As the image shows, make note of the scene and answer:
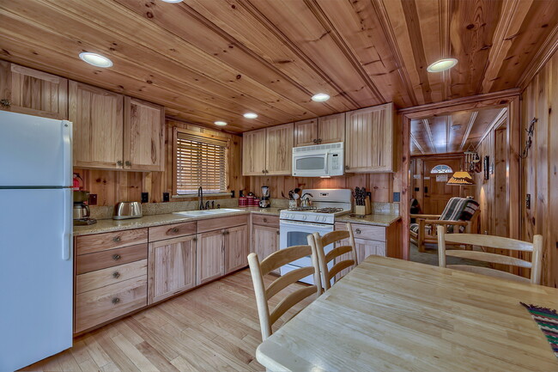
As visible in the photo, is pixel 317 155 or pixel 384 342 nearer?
pixel 384 342

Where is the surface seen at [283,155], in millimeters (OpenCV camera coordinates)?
(69, -440, 3424)

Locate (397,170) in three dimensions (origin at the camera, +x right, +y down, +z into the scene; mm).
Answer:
(1417, -185, 2809)

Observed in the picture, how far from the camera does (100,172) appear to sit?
2402 millimetres

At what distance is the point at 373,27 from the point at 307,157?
1834mm

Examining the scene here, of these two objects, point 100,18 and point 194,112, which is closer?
point 100,18

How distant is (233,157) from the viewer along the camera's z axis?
392 centimetres

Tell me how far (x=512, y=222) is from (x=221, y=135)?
3676mm

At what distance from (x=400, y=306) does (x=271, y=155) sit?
2897mm

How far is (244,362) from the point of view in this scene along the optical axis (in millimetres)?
1594

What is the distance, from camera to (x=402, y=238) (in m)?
2.79

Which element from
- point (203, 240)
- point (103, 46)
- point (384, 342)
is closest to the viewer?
point (384, 342)

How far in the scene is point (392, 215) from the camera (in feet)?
9.21

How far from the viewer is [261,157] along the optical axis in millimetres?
3666

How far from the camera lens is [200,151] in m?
3.46

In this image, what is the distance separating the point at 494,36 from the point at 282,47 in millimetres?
1300

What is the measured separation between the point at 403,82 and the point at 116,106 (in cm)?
268

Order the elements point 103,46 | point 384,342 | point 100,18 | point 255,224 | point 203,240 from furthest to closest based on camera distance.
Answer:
point 255,224 → point 203,240 → point 103,46 → point 100,18 → point 384,342

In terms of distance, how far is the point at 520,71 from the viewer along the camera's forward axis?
188 centimetres

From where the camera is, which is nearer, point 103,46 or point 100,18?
point 100,18

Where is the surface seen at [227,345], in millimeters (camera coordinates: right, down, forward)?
(-390, 1199, 1757)

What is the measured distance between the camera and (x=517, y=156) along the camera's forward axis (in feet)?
7.29

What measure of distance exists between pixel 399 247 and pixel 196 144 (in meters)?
3.02
